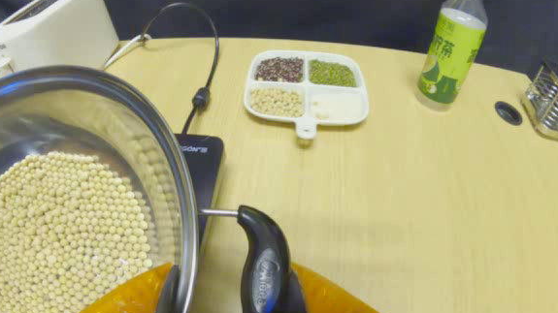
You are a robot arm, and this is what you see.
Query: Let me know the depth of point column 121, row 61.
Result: 46.0cm
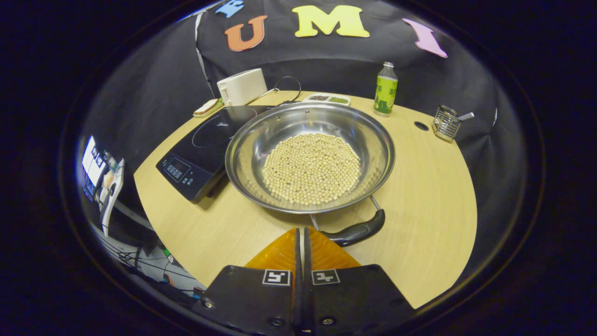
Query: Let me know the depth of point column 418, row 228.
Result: 17.2cm
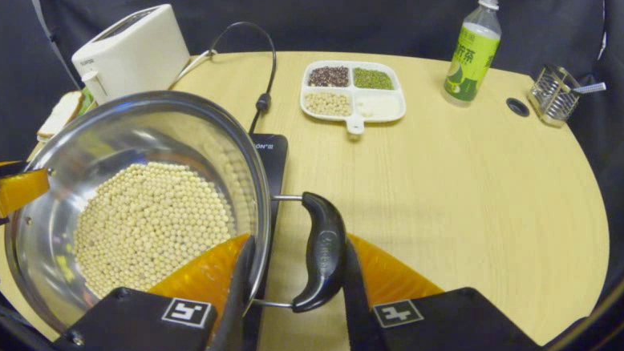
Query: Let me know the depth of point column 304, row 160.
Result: 32.2cm
